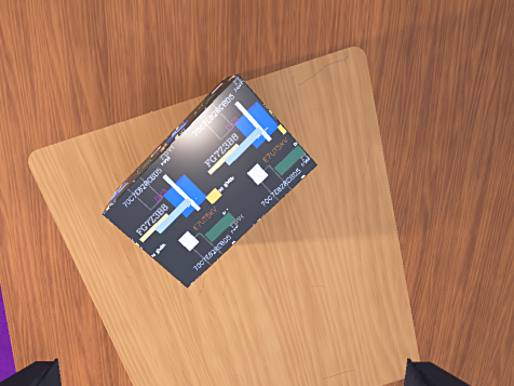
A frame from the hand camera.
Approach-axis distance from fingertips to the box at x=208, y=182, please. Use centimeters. 17.2 centimeters
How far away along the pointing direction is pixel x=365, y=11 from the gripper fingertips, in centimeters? 25.9 centimeters
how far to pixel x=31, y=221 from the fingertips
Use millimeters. 285 millimeters
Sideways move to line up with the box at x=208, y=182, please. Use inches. 0.6 inches left
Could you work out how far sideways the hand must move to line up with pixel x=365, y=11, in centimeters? 9.6 centimeters right
